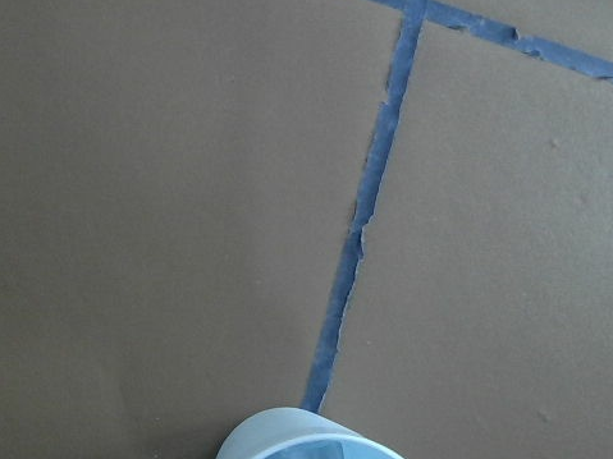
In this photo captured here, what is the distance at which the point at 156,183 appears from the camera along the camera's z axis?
0.244 m

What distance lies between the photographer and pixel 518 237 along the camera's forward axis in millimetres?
274

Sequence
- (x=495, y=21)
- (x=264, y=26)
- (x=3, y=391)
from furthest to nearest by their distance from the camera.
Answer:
(x=495, y=21), (x=264, y=26), (x=3, y=391)

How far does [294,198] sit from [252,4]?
84 mm

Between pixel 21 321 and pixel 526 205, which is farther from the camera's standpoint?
pixel 526 205

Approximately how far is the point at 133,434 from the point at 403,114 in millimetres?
177

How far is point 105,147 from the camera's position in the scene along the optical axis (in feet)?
0.789

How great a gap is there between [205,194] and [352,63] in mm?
86

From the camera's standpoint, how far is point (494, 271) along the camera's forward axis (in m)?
0.270

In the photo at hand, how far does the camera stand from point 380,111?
26.5 cm

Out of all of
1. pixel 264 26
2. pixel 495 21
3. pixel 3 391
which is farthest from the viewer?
pixel 495 21

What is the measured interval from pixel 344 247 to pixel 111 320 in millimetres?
101

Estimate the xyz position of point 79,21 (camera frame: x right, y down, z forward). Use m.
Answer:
(-0.092, -0.084, 0.242)

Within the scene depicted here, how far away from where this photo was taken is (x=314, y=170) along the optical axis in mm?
257

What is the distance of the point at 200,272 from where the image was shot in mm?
245

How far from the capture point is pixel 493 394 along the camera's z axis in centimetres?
26.7

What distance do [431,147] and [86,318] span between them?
6.47 inches

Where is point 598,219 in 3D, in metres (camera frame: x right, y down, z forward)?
(0.136, -0.005, 0.282)

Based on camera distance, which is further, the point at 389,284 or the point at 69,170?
the point at 389,284

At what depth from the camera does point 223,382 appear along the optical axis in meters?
0.243

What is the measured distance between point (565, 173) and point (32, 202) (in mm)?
233

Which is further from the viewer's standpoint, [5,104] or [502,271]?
[502,271]

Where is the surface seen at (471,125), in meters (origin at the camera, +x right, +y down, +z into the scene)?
(0.074, -0.046, 0.273)
